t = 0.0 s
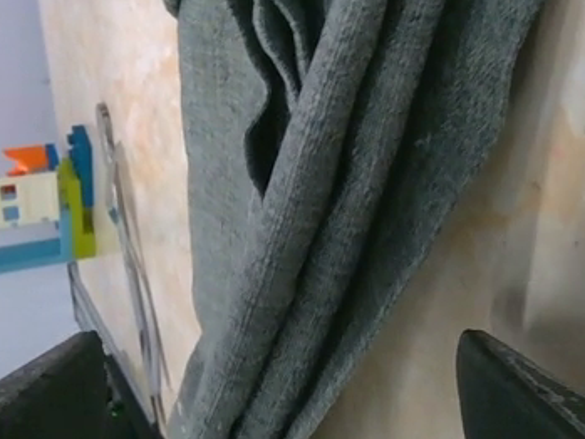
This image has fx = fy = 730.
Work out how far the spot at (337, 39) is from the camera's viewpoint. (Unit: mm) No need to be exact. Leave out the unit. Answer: 133
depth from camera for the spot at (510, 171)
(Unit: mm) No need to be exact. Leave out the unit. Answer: 142
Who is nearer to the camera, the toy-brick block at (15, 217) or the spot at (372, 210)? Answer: spot at (372, 210)
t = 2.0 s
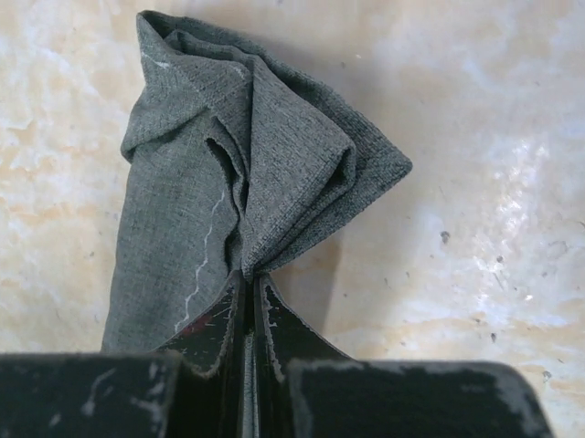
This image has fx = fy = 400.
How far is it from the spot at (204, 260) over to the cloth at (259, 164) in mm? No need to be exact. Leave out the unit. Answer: 83
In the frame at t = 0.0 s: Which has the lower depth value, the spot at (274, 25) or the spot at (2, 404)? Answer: spot at (2, 404)
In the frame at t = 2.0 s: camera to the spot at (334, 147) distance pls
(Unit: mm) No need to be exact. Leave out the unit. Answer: 133
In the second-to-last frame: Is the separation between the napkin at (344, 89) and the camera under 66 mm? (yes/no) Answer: No
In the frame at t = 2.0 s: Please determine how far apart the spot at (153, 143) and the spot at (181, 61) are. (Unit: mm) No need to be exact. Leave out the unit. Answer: 45
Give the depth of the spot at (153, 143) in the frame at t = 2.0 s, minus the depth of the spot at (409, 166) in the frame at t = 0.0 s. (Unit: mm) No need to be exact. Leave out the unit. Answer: 51
